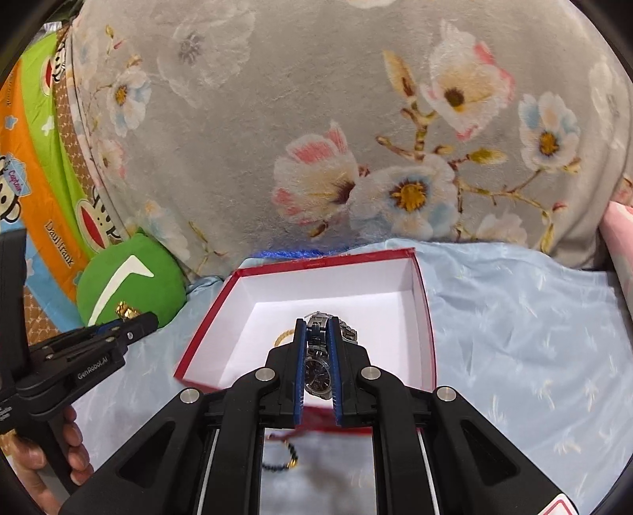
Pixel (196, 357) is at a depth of 13 in.
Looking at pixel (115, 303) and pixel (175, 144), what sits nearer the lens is pixel (175, 144).
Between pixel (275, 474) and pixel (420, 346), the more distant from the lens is pixel (420, 346).
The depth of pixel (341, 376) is 3 in.
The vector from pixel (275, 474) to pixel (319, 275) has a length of 13 in.
